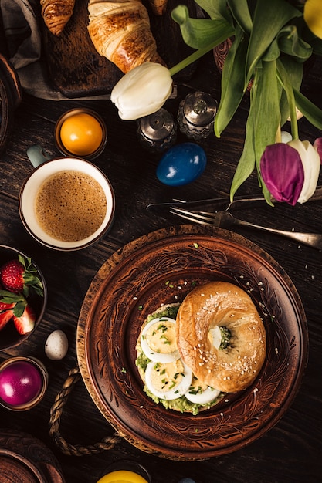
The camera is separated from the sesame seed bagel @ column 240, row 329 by 0.800 meters.
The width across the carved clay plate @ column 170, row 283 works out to 0.243 meters.
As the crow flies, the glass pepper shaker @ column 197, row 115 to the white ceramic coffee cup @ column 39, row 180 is 0.177 meters.
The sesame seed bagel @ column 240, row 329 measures 0.113 meters across.
